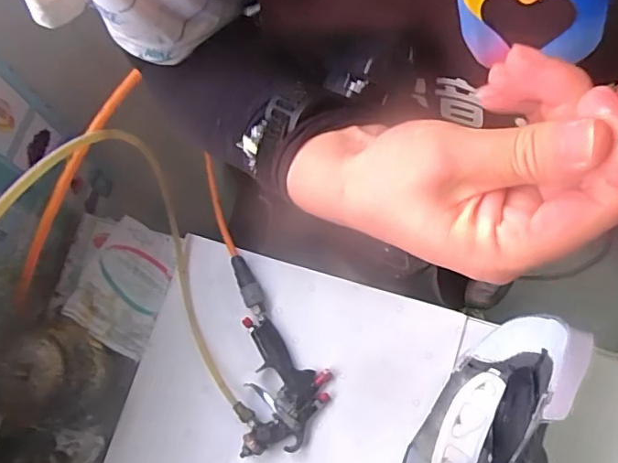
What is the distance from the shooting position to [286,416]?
0.664 metres

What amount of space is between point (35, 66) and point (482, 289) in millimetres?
596

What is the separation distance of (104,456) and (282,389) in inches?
9.73

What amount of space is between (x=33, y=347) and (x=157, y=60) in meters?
0.393

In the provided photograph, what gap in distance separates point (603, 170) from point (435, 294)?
1.777ft

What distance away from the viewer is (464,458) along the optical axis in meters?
0.633

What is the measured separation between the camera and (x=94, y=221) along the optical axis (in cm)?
77.5

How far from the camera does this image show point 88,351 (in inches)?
25.14

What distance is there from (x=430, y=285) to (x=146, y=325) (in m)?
0.391

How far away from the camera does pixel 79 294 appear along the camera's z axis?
0.671 metres

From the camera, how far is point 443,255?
22.1 centimetres

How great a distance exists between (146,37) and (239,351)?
45.5 cm

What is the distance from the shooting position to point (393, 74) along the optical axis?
1.002 feet

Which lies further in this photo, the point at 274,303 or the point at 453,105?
the point at 274,303

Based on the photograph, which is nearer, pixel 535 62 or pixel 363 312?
pixel 535 62

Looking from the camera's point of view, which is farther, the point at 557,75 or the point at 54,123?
the point at 54,123

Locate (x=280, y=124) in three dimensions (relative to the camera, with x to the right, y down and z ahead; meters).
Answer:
(-0.015, -0.059, 0.308)

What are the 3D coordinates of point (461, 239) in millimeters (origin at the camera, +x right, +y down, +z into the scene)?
(62, 3, 212)

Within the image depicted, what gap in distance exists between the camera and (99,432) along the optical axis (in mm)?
703

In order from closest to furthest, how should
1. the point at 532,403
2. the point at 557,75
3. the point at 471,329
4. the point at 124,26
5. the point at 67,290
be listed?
1. the point at 557,75
2. the point at 124,26
3. the point at 532,403
4. the point at 471,329
5. the point at 67,290

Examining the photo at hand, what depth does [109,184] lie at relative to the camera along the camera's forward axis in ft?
2.853

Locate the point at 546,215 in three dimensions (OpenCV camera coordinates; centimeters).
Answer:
(9.1, -0.6, 20.0)

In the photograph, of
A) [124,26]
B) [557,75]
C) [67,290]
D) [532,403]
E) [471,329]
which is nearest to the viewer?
[557,75]
